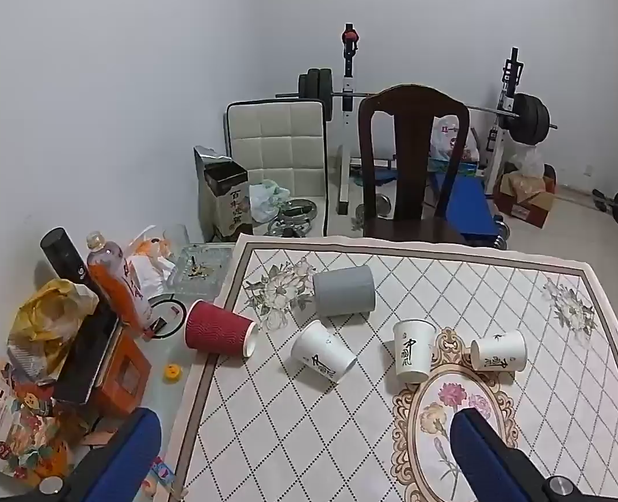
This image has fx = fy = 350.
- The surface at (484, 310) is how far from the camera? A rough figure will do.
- Around 25 in.
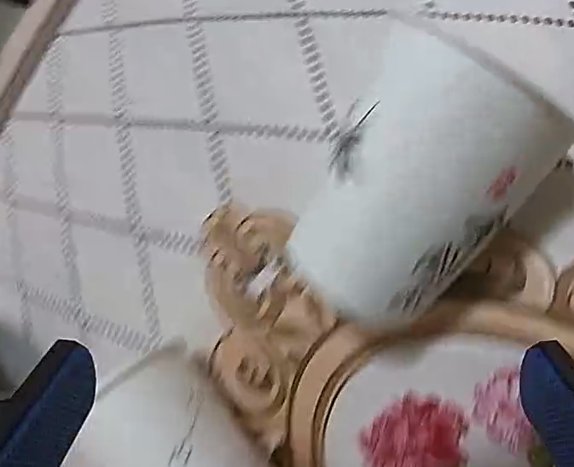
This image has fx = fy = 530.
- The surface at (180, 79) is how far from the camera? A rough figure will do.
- Around 10 in.
